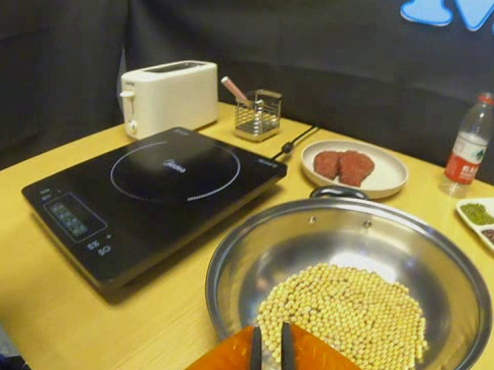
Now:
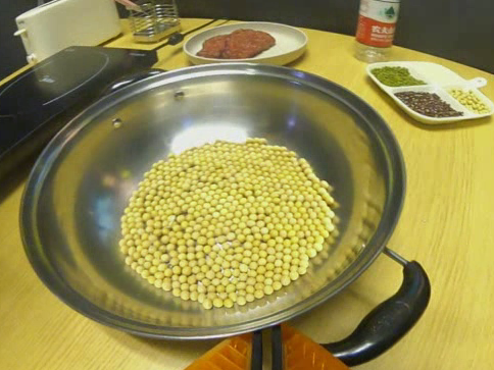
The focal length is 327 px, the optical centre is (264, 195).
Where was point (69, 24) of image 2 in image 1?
[176, 100]
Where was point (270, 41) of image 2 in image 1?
[372, 166]
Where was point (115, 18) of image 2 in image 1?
[215, 101]
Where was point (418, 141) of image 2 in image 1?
out of view
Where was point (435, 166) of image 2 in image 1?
out of view
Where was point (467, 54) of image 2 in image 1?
out of view
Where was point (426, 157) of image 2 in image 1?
out of view
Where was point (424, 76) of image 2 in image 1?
out of view
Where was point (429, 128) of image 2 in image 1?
out of view
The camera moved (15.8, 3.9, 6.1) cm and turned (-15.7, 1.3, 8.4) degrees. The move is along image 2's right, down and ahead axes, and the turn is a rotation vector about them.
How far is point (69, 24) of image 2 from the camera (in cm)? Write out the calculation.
Same point in image 1: (176, 100)
Lens distortion: too large to triangulate
Depth ~ 48.1 cm
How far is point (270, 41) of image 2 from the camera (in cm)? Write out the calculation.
Same point in image 1: (372, 166)
Lens distortion: too large to triangulate
Depth ~ 49.7 cm
